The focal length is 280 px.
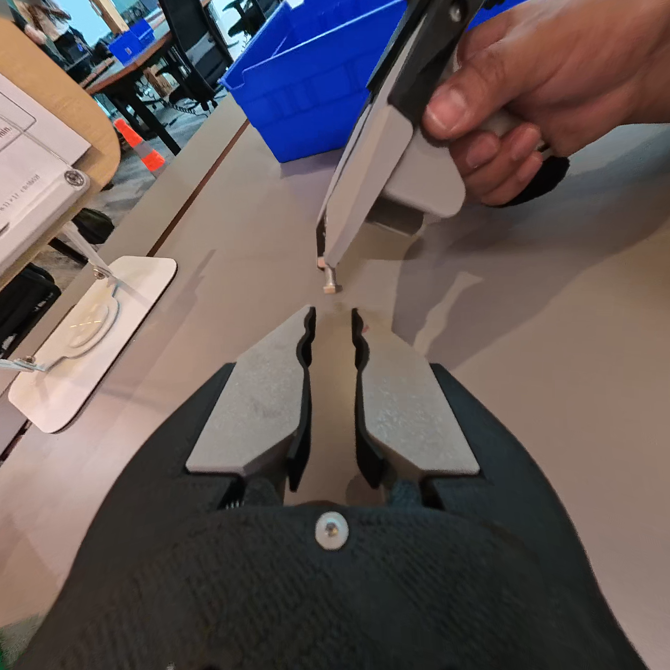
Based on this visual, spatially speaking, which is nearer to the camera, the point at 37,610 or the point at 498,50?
the point at 498,50

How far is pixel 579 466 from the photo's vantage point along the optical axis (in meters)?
0.130

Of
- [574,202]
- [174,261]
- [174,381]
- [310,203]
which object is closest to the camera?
[574,202]

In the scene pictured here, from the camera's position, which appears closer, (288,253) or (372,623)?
(372,623)

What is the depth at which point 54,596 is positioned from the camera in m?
0.196

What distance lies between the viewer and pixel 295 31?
40.0 centimetres

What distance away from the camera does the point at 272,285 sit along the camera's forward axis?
27.1cm

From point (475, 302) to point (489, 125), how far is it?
9.7 cm

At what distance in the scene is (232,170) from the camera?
43.4cm

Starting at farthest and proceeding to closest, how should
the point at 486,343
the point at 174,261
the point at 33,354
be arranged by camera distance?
the point at 33,354, the point at 174,261, the point at 486,343

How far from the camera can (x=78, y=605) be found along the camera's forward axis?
44 mm

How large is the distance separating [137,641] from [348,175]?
0.142 metres

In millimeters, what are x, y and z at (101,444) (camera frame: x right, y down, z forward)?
(-208, 97, 251)

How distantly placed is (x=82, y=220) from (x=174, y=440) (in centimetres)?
230.7

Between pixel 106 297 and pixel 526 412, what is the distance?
0.464 metres

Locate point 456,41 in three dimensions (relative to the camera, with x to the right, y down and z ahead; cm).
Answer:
(4.7, -11.3, 10.8)

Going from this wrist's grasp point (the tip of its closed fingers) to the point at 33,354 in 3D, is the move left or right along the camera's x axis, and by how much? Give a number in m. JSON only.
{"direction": "left", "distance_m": 0.412}

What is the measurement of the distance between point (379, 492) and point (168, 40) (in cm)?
313.2

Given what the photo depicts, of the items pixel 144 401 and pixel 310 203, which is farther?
pixel 310 203

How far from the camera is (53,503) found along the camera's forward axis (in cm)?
23.7

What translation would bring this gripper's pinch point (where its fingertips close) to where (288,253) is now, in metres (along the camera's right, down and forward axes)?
(-0.047, -0.068, 0.133)

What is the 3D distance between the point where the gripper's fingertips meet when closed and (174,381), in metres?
0.188

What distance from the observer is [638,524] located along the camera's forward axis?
11.5cm

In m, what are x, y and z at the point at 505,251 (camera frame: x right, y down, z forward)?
(0.119, -0.058, 0.196)

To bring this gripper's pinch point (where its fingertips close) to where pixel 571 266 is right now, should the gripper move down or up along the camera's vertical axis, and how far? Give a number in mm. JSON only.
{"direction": "up", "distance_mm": 28}

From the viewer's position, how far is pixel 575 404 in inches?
5.57

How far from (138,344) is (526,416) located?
35.2 centimetres
